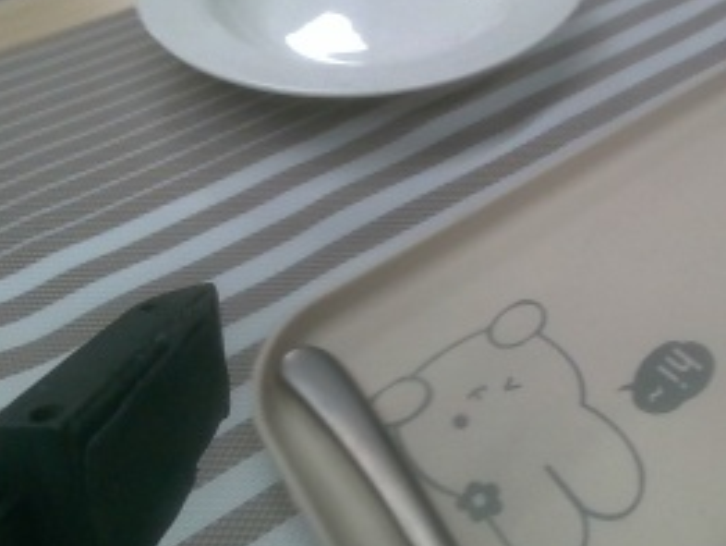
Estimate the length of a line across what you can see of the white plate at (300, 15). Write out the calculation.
Actual size ≈ 17.9 cm
Edge pixels: (142, 18), (566, 18)
Size in the image = 566 - 142 = 424 px
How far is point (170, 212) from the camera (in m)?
0.234
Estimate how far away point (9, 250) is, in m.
0.225
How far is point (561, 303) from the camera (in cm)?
20.6
